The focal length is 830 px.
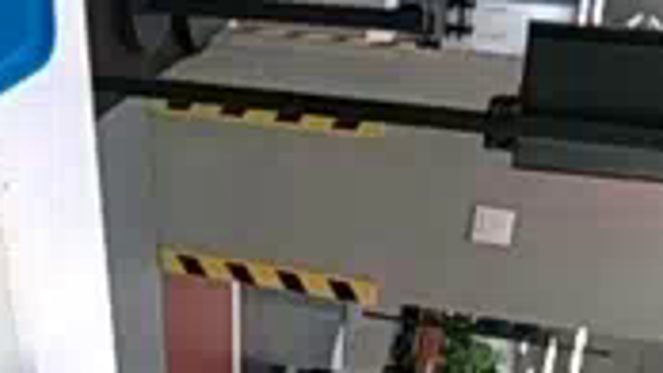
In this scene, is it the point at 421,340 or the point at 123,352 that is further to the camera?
the point at 421,340

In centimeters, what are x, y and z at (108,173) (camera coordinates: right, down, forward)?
(-68.2, -4.1, 250.5)

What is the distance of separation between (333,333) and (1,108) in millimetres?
6343

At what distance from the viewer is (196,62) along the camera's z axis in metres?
2.986

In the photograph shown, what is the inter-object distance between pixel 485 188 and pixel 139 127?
1.134 meters

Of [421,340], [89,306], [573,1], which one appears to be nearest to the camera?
[89,306]

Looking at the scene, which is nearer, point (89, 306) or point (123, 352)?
point (89, 306)

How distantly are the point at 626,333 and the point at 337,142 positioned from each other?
3.738 ft

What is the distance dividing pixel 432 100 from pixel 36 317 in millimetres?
2094

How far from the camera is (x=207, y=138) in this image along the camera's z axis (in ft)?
9.039

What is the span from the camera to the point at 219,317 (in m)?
3.807

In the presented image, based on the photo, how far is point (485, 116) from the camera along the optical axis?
5.772ft

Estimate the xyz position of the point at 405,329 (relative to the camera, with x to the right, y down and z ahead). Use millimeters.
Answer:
(903, 1752, 10111)

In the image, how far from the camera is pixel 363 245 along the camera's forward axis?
110.23 inches

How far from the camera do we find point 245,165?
276.6cm

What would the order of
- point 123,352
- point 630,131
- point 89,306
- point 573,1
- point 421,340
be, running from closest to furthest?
1. point 89,306
2. point 630,131
3. point 123,352
4. point 421,340
5. point 573,1

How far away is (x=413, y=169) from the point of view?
2.656 meters

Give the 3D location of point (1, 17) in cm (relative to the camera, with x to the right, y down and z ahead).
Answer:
(-20.2, -10.4, 50.0)

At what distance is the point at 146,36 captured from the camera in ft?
8.608

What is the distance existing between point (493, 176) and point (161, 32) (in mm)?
1189

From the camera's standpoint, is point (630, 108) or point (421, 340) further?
point (421, 340)

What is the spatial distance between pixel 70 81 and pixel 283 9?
187.6cm

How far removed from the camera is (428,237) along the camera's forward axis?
2739mm
